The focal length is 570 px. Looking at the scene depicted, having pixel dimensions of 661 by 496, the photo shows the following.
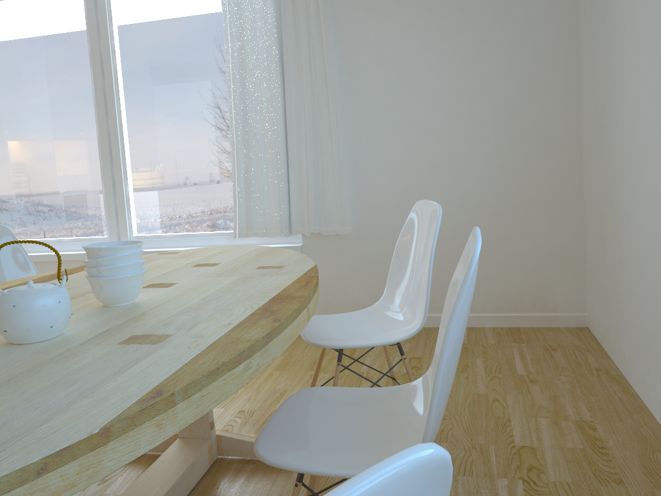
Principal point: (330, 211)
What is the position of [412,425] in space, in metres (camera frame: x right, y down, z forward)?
(0.18, 0.48, 1.28)

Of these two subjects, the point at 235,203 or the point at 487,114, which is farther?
the point at 235,203

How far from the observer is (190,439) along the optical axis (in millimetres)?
2067

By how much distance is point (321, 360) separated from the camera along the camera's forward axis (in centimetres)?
212

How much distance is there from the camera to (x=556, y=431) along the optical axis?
2142 millimetres

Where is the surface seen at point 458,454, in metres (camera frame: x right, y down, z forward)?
(0.45, 0.86, 2.02)

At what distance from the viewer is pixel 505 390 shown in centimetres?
254

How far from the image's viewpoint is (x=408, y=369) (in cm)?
193

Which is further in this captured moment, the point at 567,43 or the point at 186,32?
the point at 186,32

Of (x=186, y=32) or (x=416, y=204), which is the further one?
(x=186, y=32)

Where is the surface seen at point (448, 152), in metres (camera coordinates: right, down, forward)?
(0.71, -0.36, 3.44)

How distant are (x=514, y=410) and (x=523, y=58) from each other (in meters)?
1.98

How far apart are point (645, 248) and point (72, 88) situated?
3.71 metres

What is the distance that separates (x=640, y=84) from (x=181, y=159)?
111 inches

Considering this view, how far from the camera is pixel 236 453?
2.08 metres

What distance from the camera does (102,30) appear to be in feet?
12.9

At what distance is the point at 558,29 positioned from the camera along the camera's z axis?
324cm

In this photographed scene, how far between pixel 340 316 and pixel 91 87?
2822mm

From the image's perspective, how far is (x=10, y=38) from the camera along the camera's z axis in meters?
4.13

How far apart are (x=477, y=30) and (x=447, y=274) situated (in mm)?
1456

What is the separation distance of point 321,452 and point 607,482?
1128mm

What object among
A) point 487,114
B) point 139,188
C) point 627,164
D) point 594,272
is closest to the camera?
point 627,164

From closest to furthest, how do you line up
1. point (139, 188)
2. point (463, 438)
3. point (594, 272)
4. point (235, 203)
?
1. point (463, 438)
2. point (594, 272)
3. point (235, 203)
4. point (139, 188)
